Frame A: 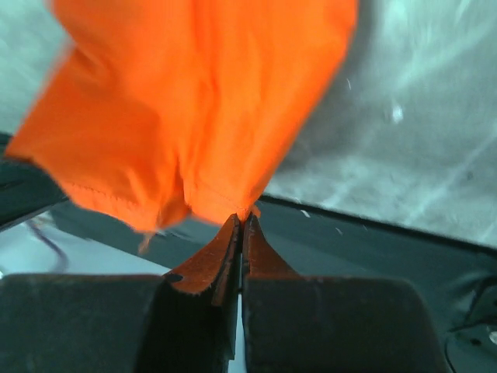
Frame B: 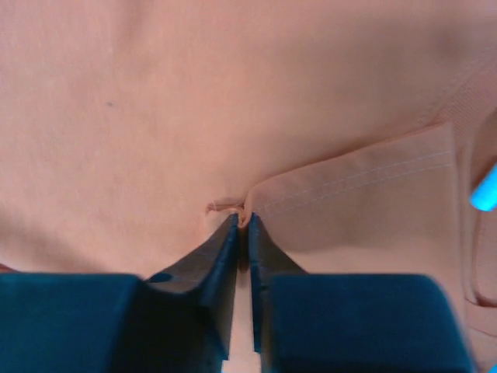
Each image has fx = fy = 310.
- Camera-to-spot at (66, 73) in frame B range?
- Its depth is about 0.131 m.
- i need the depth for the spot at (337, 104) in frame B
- 0.138 m.
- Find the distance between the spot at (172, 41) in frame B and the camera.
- Maybe 0.127 m.
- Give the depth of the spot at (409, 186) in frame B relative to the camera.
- Estimated at 0.149 m.
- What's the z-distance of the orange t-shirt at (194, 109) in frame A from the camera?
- I'd say 0.204 m.
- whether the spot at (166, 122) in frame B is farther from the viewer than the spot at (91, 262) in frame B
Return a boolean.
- false
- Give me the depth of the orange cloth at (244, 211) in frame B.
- Looks like 0.156 m.
